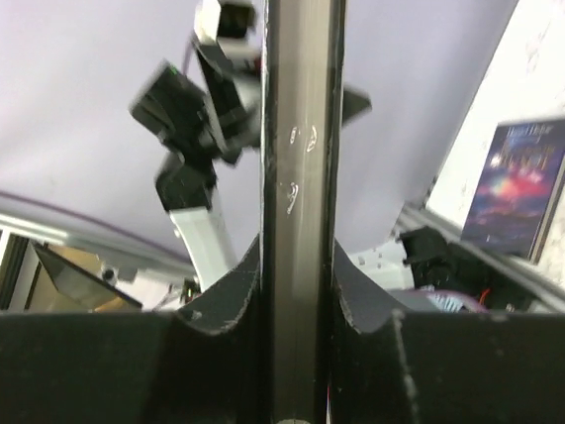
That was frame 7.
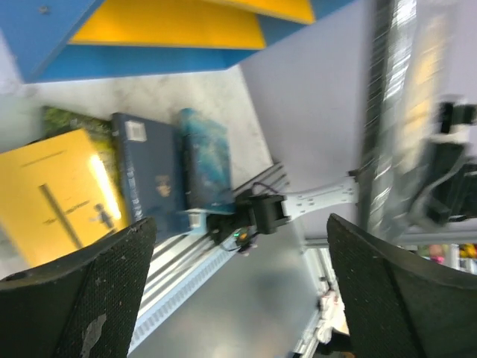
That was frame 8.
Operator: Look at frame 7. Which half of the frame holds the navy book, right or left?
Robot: right
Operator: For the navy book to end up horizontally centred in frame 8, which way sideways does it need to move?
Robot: right
